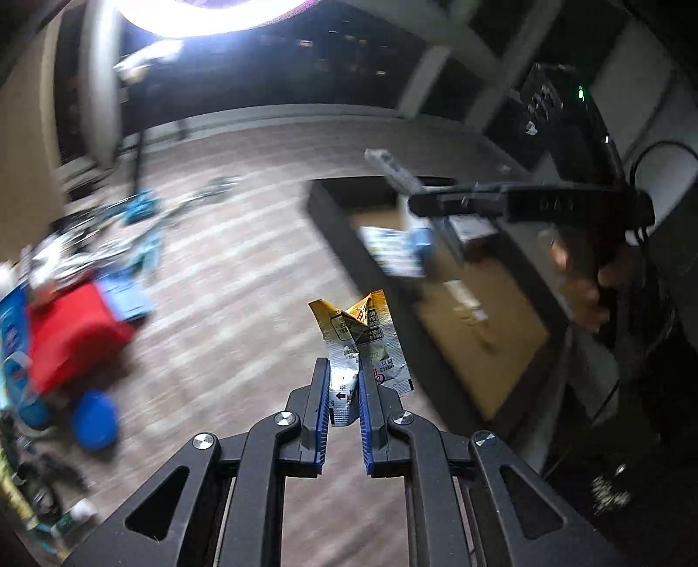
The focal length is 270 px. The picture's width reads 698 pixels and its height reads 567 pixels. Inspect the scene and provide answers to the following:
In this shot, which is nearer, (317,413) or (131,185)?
(317,413)

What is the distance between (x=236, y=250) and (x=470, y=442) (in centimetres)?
26.5

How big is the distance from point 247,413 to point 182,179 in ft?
1.022

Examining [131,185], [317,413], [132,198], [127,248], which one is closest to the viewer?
[317,413]

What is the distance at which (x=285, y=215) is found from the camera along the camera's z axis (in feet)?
1.027

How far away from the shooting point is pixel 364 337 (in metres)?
0.121

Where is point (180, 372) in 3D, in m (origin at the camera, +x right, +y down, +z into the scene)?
(-0.133, 0.062, 0.180)

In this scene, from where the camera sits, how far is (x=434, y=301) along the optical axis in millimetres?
311

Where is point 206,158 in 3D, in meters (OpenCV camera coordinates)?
(-0.214, -0.212, 0.334)

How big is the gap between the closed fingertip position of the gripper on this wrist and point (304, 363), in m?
0.101

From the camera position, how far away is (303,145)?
432 mm

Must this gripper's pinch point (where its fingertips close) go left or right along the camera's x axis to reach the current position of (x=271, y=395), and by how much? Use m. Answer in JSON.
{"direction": "left", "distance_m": 0.059}

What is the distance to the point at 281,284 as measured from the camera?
0.849 ft

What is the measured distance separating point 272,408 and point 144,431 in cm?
11.0

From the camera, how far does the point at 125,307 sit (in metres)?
0.171

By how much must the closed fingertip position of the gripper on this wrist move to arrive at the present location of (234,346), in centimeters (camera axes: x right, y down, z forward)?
(-9.3, 0.8, 7.9)

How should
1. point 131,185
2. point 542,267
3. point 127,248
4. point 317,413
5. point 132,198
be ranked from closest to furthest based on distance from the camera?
point 317,413 < point 127,248 < point 132,198 < point 131,185 < point 542,267

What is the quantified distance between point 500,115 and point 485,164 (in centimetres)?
60.9

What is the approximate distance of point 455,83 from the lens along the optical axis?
0.790 meters

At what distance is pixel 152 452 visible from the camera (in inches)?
5.36

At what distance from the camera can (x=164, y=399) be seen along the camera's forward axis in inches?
6.42

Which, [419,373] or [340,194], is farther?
[340,194]

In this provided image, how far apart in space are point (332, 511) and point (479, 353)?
0.240 meters

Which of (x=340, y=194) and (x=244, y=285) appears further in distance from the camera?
(x=340, y=194)

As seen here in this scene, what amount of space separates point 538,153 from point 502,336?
4.298 feet

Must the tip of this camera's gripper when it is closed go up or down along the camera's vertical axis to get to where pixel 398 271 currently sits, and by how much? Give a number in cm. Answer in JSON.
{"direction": "up", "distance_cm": 6.0}

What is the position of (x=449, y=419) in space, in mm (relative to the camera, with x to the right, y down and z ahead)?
(99, 118, 221)
